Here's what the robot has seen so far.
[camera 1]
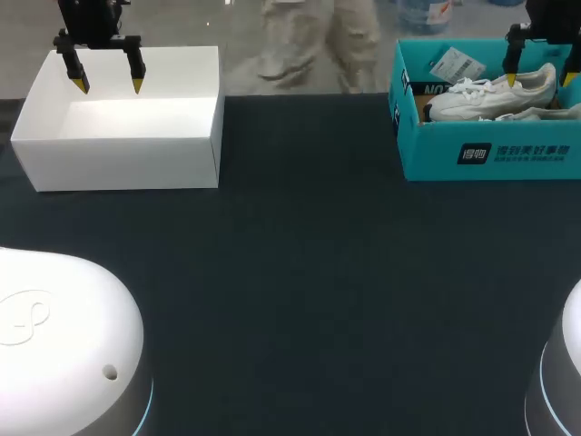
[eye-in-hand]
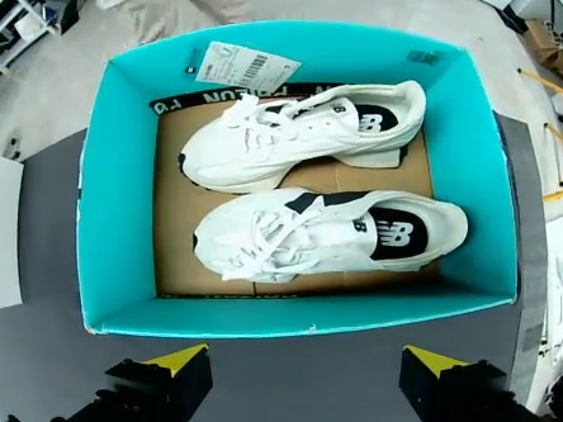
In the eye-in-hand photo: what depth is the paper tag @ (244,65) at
28.0 cm

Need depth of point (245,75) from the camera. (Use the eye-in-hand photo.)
30.1 cm

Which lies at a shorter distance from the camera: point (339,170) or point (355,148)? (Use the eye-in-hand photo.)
point (355,148)

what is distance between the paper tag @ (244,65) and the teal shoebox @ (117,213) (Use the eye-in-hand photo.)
21.7 cm

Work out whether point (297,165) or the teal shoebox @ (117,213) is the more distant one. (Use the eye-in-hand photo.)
point (297,165)

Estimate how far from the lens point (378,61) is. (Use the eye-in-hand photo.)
27.0 cm

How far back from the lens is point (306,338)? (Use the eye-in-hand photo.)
31.7 cm

